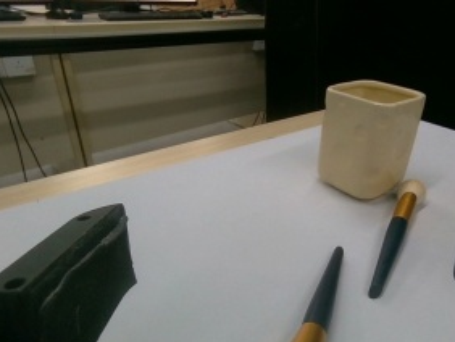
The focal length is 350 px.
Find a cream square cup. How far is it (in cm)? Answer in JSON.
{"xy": [373, 108], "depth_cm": 32.8}
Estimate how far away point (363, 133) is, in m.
0.34
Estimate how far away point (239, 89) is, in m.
1.76
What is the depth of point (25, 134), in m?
1.25
